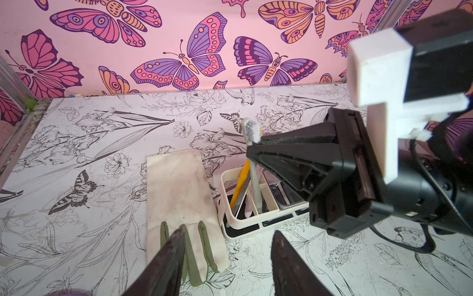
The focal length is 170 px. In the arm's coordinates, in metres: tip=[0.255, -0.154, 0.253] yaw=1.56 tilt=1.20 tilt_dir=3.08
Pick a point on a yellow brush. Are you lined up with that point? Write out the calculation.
Yellow brush: at (245, 172)
Spot straight below the gripper: (210, 280)
Gap right in the image: about 0.045 m
Gap up in the image: about 0.126 m
Image right, in the arm's axes = (cos(yaw), sin(yaw)) = (cos(1.56), sin(1.56)) = (0.011, 1.000)
Image up, in the arm's axes = (-sin(yaw), cos(yaw)) = (-1.000, 0.011)
Move = gap right * image right + gap up * image up = 0.045 * (0.011, 1.000) + 0.126 * (-1.000, 0.011) = (-0.126, 0.046) m
Target = tip + move = (0.255, -0.154) + (-0.126, 0.046) = (0.129, -0.108) m
Distance to move = sqrt((-0.126)^2 + 0.046^2) = 0.134 m
Lined up (within 0.02 m)? 0.134 >= 0.02, so no
